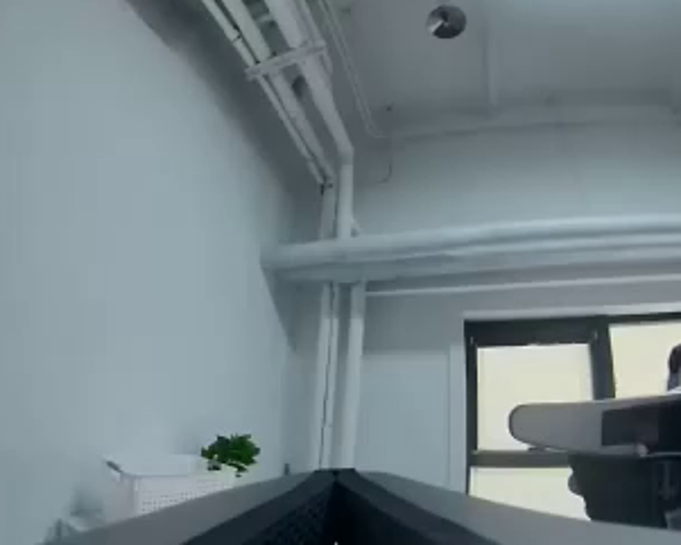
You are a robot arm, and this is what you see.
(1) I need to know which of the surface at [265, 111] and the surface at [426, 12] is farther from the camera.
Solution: the surface at [265, 111]
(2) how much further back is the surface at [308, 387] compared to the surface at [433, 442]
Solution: 1.2 feet
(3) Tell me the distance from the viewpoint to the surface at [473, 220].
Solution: 6.9 feet
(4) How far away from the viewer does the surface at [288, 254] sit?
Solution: 6.5 feet
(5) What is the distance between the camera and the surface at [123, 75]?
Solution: 3.7 feet
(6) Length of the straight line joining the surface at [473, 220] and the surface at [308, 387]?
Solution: 5.0 feet
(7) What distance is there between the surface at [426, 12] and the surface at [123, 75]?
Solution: 5.7 feet
